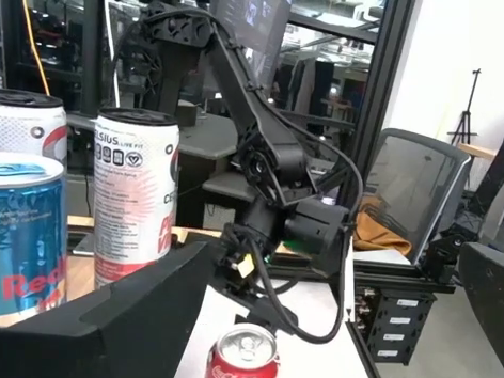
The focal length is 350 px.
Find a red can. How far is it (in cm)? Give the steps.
Position in the image: (241, 357)
Edge pixels: (209, 353), (277, 353)
Apparent size = 277 - 209 = 68 px
Physical size ~ 4.3 cm
Depth = focal length * physical size / apparent size = 350 * 4.3 / 68 = 22.1 cm
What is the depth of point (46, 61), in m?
2.716
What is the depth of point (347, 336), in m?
0.532
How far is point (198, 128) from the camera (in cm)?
108.9
